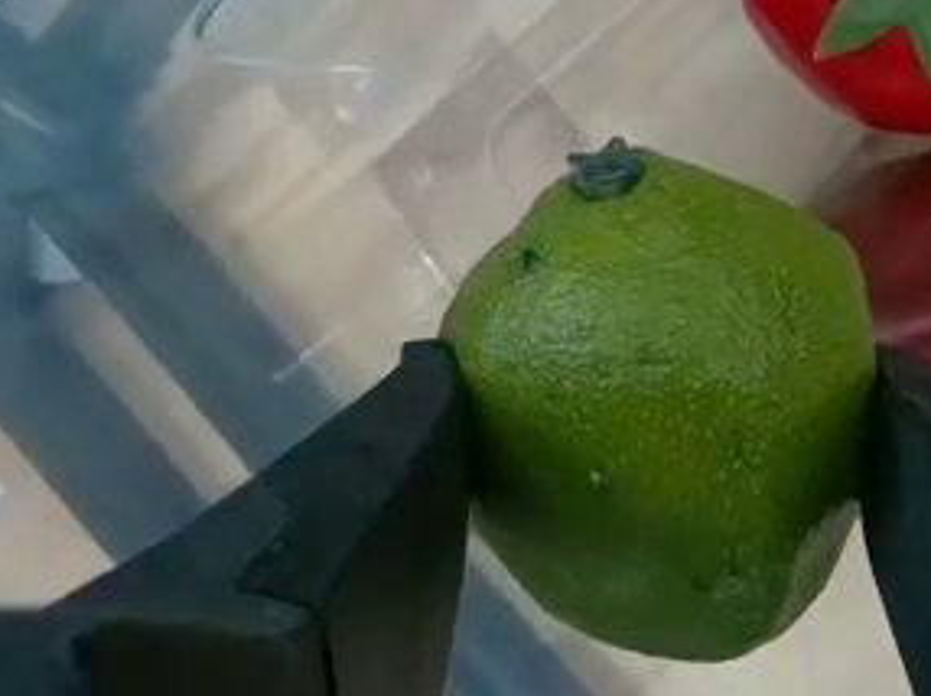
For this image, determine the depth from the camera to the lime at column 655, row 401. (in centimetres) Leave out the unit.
8.8
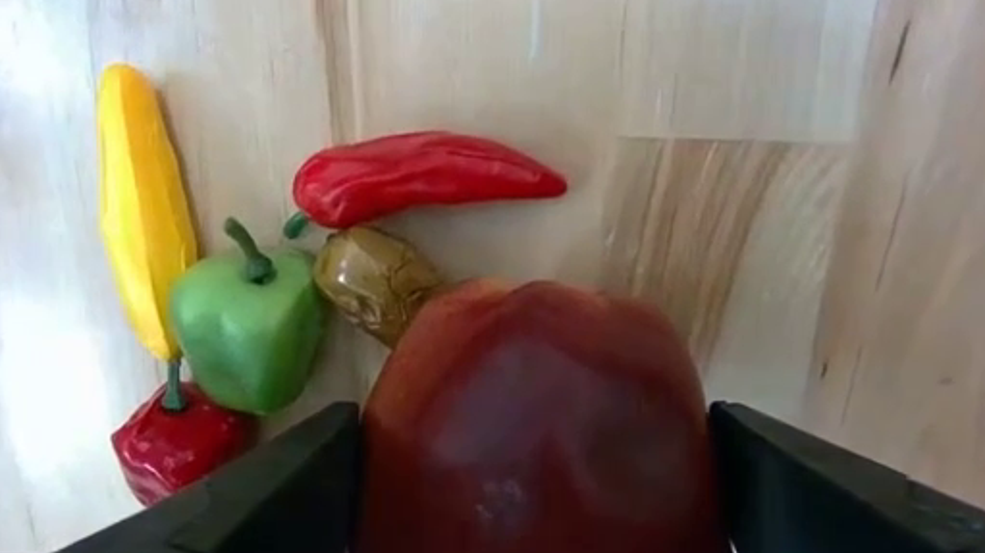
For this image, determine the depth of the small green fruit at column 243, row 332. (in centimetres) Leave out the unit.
12.1
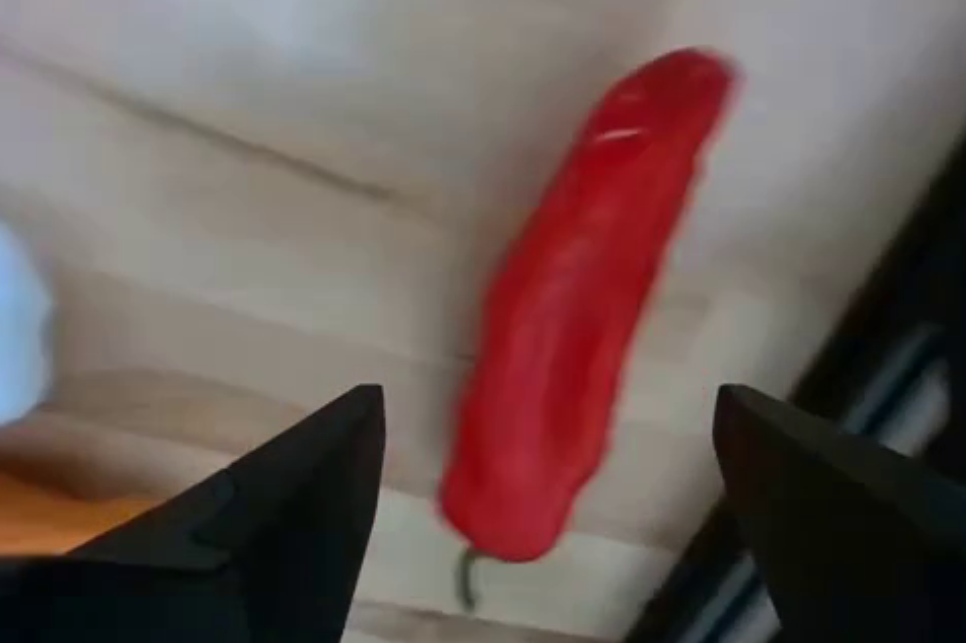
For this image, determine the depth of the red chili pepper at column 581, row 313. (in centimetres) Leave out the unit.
14.0
